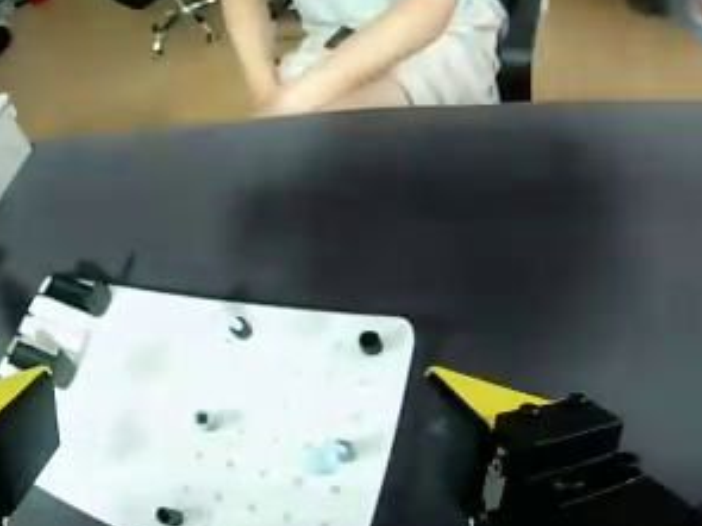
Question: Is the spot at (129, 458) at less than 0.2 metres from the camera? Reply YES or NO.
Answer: NO

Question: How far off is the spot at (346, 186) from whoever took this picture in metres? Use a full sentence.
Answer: From the lens, the spot at (346, 186) is about 0.358 metres away.

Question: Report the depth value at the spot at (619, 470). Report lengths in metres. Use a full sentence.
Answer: Along the camera's viewing axis, the spot at (619, 470) is 0.080 metres out.

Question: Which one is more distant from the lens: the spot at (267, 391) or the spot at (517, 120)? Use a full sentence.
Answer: Comparing how far the spot at (267, 391) and the spot at (517, 120) are from the camera, the farther is the spot at (517, 120).

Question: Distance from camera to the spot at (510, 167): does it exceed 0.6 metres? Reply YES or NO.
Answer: NO

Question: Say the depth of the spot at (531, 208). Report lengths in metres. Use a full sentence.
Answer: Judging by eye, the spot at (531, 208) is 0.308 metres from the camera.

